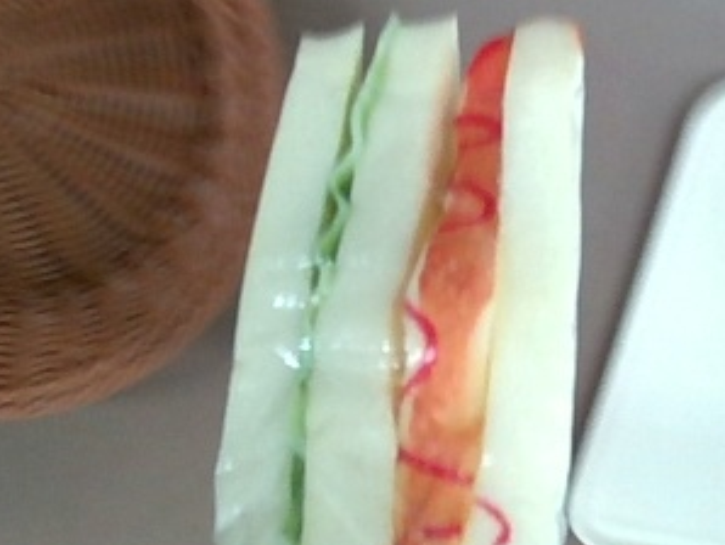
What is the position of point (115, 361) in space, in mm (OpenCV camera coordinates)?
(-106, 39, 439)

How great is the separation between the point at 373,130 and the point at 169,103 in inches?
11.89

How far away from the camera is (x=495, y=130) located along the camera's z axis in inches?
5.69

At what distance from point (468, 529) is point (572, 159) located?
0.06 meters

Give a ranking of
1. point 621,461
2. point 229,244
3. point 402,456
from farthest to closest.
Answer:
point 621,461, point 229,244, point 402,456

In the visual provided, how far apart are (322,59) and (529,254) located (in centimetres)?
5.0

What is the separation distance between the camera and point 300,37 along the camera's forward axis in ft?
1.42

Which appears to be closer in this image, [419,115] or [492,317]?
[492,317]

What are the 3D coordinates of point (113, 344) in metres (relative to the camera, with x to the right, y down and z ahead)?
(-0.108, 0.031, 0.444)

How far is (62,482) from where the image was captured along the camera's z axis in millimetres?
526

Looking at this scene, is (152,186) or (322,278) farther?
(152,186)

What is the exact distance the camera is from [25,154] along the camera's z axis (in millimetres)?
450

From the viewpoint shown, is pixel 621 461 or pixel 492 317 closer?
pixel 492 317

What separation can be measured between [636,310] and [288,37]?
0.691ft

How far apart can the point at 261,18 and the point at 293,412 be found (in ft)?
0.90

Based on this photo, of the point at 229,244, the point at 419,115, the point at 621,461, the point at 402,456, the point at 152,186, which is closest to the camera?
the point at 402,456

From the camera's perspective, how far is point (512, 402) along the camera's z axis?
4.81 inches

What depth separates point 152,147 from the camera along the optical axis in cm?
44.2

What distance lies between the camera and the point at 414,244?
0.440 ft

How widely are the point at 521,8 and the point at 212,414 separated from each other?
0.26 m

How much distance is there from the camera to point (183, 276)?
1.427ft

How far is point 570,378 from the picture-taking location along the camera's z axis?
0.416 feet

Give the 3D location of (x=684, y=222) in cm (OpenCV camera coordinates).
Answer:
(15.5, -2.4, 43.8)
